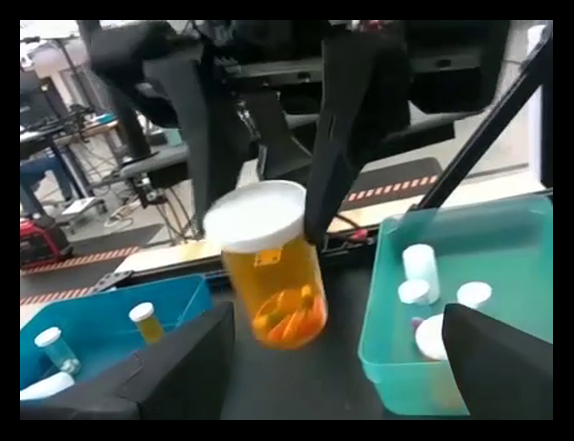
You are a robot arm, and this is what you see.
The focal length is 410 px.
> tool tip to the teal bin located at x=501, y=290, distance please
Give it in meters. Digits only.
0.382
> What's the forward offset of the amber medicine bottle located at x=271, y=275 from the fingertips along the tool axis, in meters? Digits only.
0.047
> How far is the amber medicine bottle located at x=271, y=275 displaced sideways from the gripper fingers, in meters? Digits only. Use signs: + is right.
-0.023
